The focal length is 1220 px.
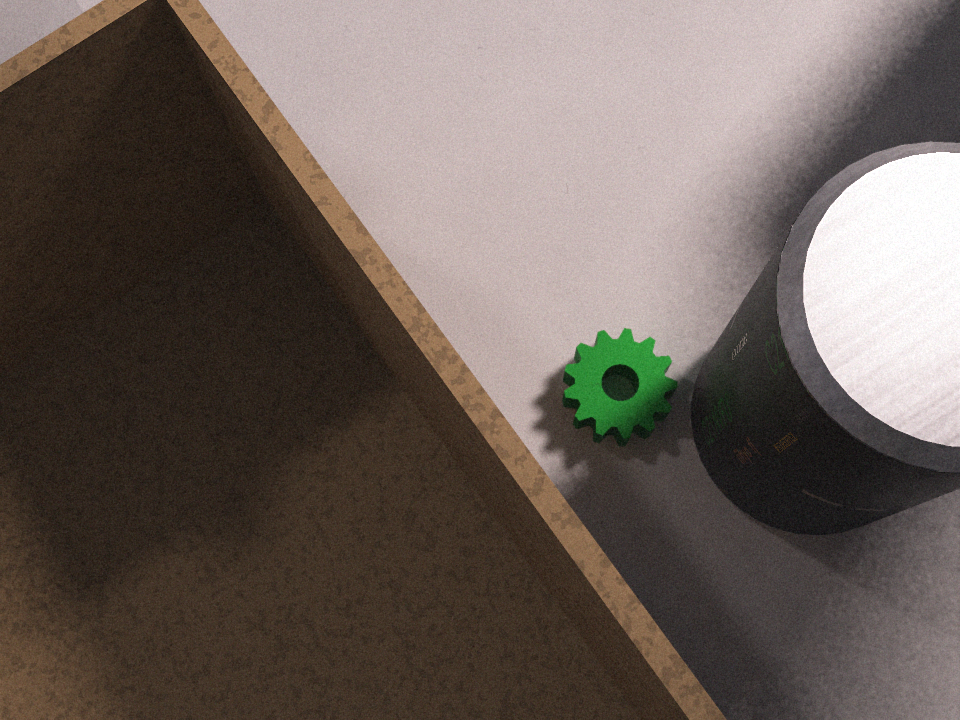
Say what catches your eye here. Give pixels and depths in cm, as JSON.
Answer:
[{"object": "gear", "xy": [625, 365], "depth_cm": 34.0}]

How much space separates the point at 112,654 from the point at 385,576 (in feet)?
0.25

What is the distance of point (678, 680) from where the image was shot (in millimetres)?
216

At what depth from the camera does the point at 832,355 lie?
8.95 inches

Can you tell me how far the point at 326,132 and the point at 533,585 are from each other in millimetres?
150

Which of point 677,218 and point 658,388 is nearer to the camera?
point 658,388

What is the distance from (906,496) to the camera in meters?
0.26

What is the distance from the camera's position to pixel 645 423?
335mm

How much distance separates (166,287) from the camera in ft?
1.18

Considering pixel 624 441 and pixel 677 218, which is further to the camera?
pixel 677 218

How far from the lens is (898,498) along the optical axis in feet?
0.86

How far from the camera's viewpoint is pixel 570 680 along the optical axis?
0.33 metres

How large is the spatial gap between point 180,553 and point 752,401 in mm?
166

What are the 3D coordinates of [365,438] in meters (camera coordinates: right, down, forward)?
(-0.032, 0.022, 0.347)

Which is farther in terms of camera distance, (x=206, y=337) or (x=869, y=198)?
(x=206, y=337)

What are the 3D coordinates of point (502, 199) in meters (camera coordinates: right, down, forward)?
(0.007, -0.048, 0.366)

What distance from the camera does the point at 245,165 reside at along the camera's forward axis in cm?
33.7

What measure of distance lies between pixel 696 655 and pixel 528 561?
0.05 metres
